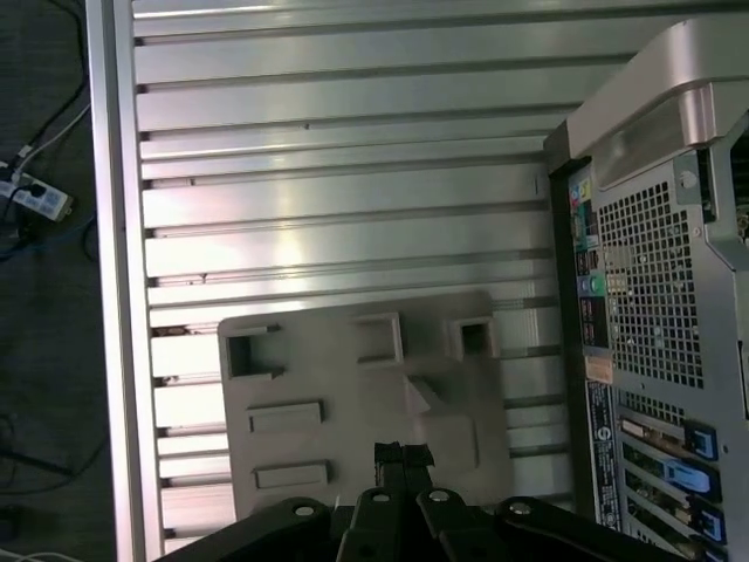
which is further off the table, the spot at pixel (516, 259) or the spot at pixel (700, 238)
The spot at pixel (700, 238)

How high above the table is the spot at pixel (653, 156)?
4.8 inches

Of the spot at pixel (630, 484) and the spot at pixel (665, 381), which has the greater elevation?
The spot at pixel (665, 381)

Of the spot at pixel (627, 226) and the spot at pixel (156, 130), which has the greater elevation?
The spot at pixel (627, 226)

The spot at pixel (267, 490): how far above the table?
0.8 inches

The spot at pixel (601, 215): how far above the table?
2.4 inches

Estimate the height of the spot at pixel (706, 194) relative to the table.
6.0 inches

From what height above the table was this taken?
14.6 inches

